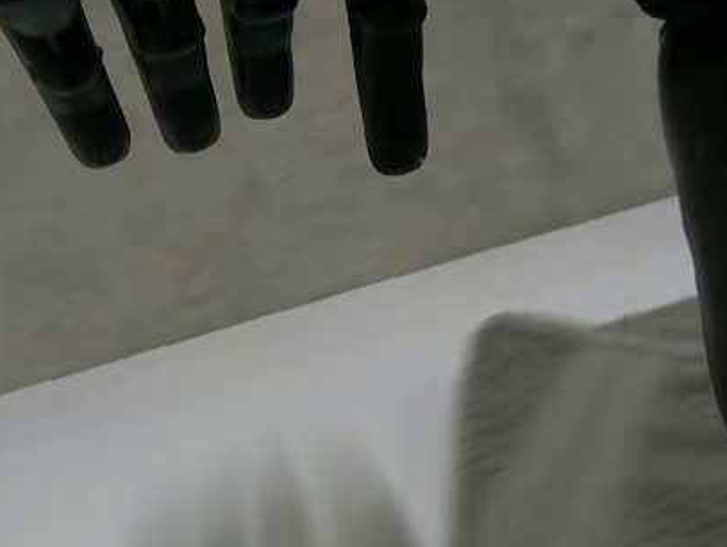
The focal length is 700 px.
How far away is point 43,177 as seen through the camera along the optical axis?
0.528 metres

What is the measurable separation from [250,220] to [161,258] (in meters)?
0.074

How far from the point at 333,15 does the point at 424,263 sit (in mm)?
206

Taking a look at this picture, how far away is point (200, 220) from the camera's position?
0.555m

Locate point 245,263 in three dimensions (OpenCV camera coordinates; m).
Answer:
(-0.093, -0.007, 0.566)

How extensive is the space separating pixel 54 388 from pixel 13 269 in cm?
9.7

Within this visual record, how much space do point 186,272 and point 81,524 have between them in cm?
29.8

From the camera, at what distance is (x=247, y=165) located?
55.6 cm

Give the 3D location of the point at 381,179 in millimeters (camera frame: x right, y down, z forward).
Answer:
(15, -75, 579)

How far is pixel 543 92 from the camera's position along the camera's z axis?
0.597 meters

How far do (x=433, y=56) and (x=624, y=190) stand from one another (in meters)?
0.210

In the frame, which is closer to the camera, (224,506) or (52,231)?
(224,506)

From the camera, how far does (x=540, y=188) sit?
609 millimetres

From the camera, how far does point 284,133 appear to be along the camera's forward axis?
1.830 feet

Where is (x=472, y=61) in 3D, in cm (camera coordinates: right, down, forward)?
(8.9, -17.0, 58.0)

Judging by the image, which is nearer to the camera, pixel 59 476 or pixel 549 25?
pixel 59 476

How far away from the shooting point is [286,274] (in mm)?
574

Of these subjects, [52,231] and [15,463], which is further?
[52,231]

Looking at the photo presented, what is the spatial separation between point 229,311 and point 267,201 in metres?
0.093

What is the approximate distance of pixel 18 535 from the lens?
28.1 centimetres

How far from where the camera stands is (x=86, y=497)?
30.1 centimetres
